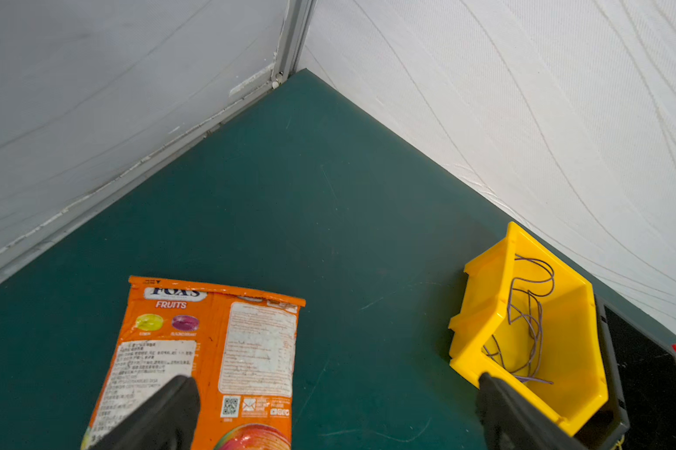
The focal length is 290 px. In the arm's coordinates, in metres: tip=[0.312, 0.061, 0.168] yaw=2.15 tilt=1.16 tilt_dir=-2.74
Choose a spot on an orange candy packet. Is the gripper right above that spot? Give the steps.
Orange candy packet: at (214, 359)
Where the gripper would land: (258, 433)
Offset right in the picture ≈ -0.039 m
Offset up in the picture ≈ 0.040 m
Picture right, in the arm's axes = (cos(yaw), sin(yaw)) = (cos(2.15), sin(2.15)) = (-0.547, 0.837)
Picture up, in the arm's axes = (-sin(yaw), cos(yaw)) = (-0.837, -0.547)
Move = offset right × picture right + offset up × picture up = -0.039 × (-0.547, 0.837) + 0.040 × (-0.837, -0.547) = (-0.012, -0.055) m
New position = tip + move = (0.312, 0.061) + (-0.012, -0.055) = (0.300, 0.006) m
Length of the move = √((-0.012)² + (-0.055)²) = 0.056 m
Lined up (within 0.02 m)? 0.056 ≥ 0.02, so no
